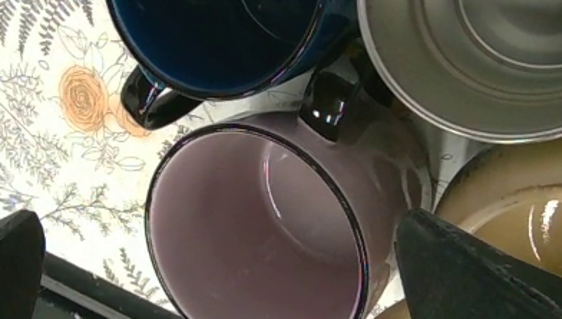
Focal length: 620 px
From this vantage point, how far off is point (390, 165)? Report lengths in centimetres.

22.3 cm

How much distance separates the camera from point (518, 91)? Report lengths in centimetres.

20.5 cm

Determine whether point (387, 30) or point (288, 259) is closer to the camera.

point (387, 30)

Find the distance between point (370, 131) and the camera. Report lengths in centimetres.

22.1 cm

